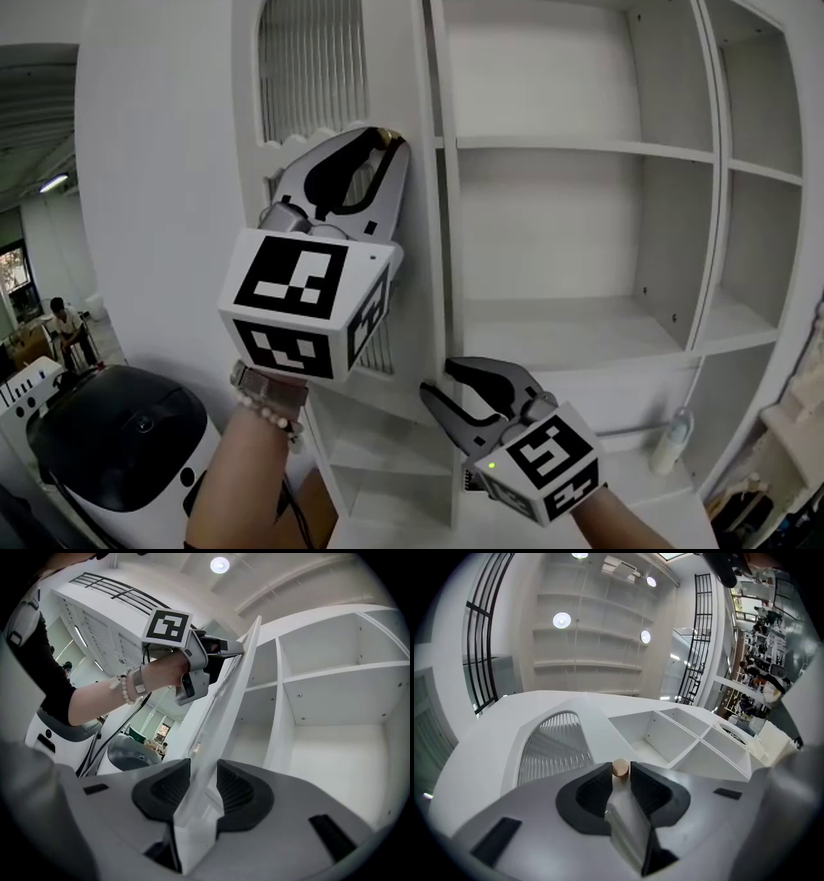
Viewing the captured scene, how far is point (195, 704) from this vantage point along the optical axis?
1.582 meters

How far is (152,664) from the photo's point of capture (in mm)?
145

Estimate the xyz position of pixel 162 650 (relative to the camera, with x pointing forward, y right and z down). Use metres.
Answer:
(0.147, -0.076, -0.111)

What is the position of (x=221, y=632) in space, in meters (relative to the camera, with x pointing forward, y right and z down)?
(2.767, 0.577, -2.781)

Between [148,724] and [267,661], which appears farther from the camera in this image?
[148,724]

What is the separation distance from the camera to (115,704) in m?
0.141

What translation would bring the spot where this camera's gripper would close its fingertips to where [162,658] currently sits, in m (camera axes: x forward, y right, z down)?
(0.040, -0.067, -0.148)

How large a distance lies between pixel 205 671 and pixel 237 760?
439 millimetres

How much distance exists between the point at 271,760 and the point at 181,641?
0.786 feet

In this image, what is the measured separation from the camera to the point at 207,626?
8.247 feet

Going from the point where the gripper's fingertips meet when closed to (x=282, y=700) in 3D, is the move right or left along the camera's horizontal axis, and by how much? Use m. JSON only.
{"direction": "right", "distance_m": 0.187}

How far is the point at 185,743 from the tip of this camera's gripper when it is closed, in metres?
0.984

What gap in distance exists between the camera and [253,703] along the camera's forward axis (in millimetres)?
340

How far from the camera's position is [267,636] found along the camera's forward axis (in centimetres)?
87.3

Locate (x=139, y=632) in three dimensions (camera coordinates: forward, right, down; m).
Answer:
(1.171, -1.129, -1.386)

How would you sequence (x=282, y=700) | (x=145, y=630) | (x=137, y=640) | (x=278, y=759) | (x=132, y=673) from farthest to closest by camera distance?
(x=137, y=640) → (x=282, y=700) → (x=278, y=759) → (x=132, y=673) → (x=145, y=630)

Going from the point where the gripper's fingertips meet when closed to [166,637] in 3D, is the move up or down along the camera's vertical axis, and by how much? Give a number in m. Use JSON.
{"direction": "up", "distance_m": 0.156}

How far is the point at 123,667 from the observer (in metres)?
2.767

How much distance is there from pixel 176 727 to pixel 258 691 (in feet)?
19.676

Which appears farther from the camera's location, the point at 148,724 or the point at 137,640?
the point at 148,724

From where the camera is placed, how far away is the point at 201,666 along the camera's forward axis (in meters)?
0.142

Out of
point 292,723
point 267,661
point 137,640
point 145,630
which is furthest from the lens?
point 137,640

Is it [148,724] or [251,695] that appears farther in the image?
[148,724]

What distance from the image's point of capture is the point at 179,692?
181 millimetres

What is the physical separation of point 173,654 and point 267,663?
1.746 feet

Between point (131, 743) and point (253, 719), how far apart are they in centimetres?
101.6

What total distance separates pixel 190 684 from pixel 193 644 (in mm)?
63
